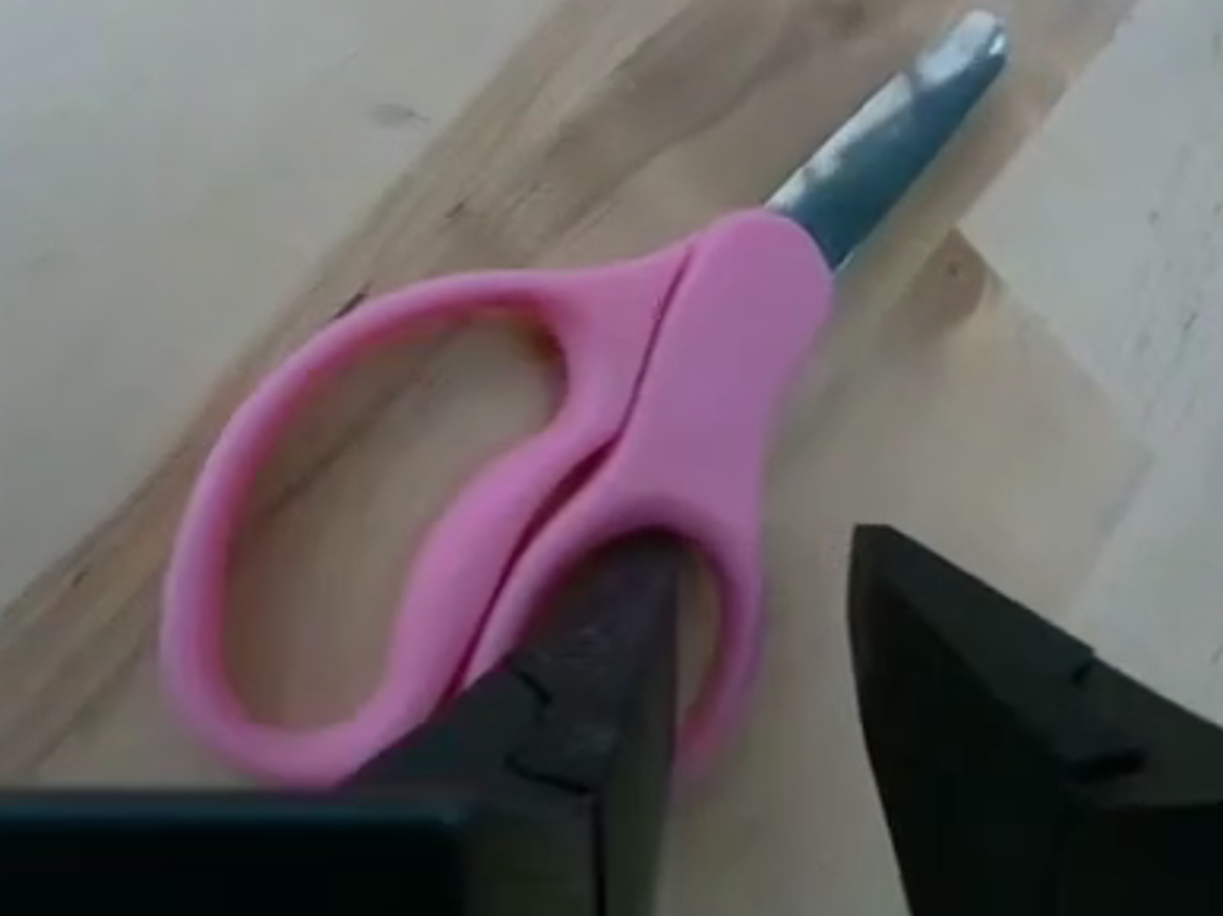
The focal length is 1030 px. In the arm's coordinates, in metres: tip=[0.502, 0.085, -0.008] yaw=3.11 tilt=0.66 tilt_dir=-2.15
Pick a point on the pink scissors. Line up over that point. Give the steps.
Pink scissors: pixel (551, 497)
Spot straight below the gripper: (764, 571)
Error right in the image ≈ -0.024 m
Error up in the image ≈ 0.006 m
Image right, in the arm's axes = (cos(yaw), sin(yaw)) = (cos(3.11), sin(3.11)) = (-1.000, 0.032)
Image up, in the arm's axes = (-sin(yaw), cos(yaw)) = (-0.032, -1.000)
Move = error right * image right + error up * image up = -0.024 * (-1.000, 0.032) + 0.006 * (-0.032, -1.000) = (0.024, -0.007) m
Target = tip + move = (0.502, 0.085) + (0.024, -0.007) = (0.526, 0.078) m
Distance to move = sqrt(0.024^2 + (-0.007)^2) = 0.025 m
Lined up before the move (within 0.02 m)? 0.025 >= 0.02, so no
